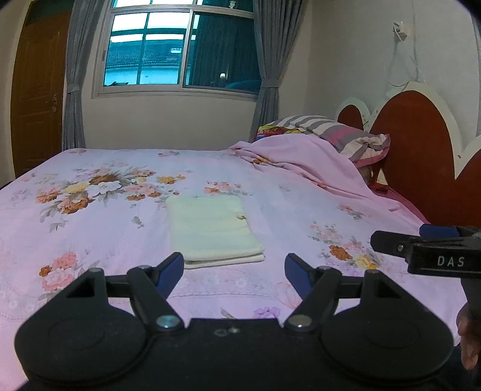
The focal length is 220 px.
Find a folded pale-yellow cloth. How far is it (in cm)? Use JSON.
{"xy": [213, 230], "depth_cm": 50.4}
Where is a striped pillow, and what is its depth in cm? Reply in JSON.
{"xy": [334, 132], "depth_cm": 99.3}
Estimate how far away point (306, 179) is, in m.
0.929
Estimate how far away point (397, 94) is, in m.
0.855
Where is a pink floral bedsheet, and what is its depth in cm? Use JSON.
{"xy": [90, 235], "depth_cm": 43.4}
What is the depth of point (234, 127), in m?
2.045
